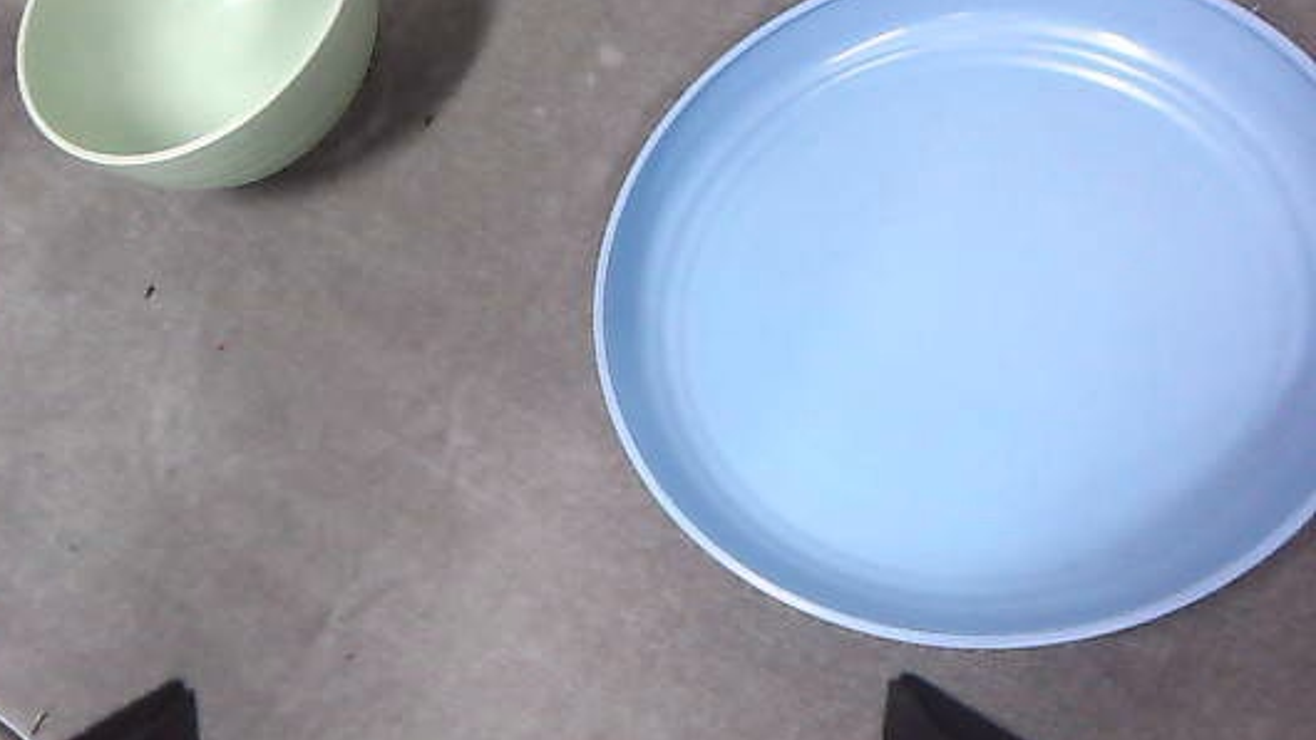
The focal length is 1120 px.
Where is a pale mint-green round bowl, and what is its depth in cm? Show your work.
Pixel: (199, 26)
Endpoints: (23, 21), (376, 21)
Apparent span = 376 - 23 = 353 px
Physical span ~ 13.1 cm
Distance from the camera = focal length * physical span / apparent span = 1120 * 13.1 / 353 = 41.6 cm
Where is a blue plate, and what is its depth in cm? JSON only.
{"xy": [954, 326], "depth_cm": 31.4}
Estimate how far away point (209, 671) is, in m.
0.36
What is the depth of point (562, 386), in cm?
35.2
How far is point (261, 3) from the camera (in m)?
0.44
